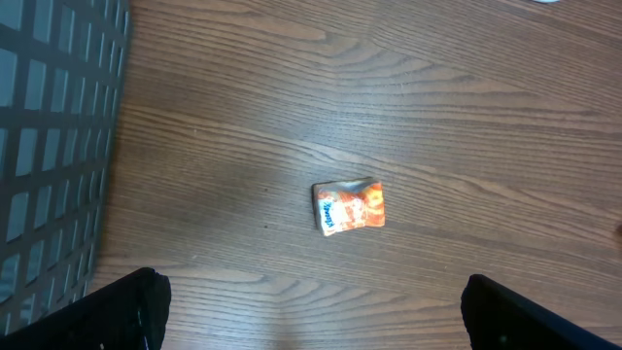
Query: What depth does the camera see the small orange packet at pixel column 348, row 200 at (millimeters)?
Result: The camera is 341 mm from the small orange packet at pixel column 348, row 200.
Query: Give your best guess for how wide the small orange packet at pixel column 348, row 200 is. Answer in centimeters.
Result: Maybe 7.7 cm.
